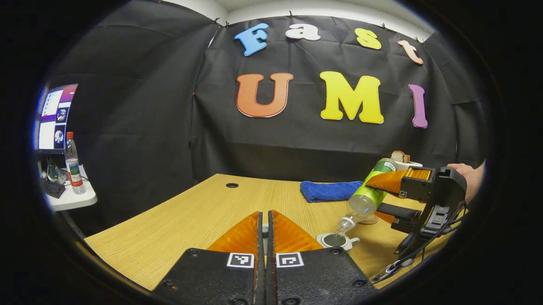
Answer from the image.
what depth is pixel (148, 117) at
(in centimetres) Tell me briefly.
The camera sees pixel (148, 117) at a depth of 55.2 cm.
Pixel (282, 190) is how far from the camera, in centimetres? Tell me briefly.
The camera is separated from pixel (282, 190) by 61.0 cm.
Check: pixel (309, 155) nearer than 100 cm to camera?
Yes
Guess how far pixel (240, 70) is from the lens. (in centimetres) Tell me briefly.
Pixel (240, 70) is at a depth of 79.4 cm.
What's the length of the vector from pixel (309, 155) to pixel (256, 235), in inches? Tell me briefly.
The distance separating pixel (309, 155) and pixel (256, 235) is roughly 25.4 in.
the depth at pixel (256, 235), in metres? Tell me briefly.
Along the camera's viewing axis, pixel (256, 235) is 0.102 m out.
